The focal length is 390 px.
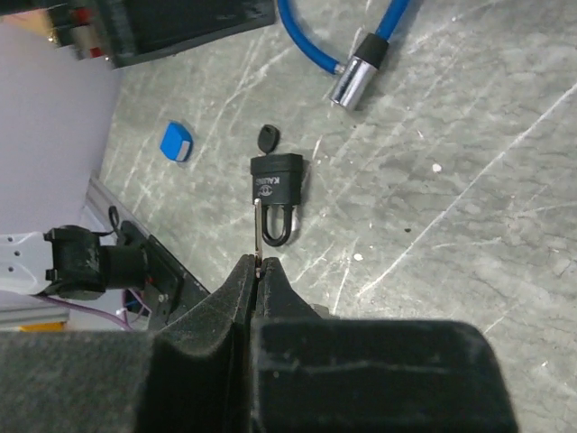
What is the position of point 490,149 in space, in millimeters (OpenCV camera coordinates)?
(136, -45, 265)

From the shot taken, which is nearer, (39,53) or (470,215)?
(470,215)

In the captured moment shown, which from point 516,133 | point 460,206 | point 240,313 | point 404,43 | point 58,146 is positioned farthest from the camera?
point 58,146

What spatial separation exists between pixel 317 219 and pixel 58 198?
0.605m

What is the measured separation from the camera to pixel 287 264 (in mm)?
387

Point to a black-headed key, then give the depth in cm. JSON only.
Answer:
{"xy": [269, 137], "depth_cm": 40.8}

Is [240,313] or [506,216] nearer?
[240,313]

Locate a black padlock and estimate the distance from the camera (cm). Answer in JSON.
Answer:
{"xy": [278, 193], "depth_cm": 36.7}

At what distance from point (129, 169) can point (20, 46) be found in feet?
0.832

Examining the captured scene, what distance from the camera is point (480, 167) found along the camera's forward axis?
0.269 meters

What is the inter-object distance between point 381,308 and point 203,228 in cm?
26.0

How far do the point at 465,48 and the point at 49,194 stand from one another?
738mm

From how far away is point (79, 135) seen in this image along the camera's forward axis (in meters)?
0.715

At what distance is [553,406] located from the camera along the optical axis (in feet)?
0.763

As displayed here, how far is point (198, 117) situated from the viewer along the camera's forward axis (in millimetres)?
515

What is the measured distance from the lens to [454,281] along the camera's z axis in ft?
0.905

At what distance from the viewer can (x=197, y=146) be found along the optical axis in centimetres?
51.1

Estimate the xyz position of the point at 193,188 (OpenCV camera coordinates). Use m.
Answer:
(-0.125, -0.036, 0.511)

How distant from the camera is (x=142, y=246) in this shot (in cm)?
57.7
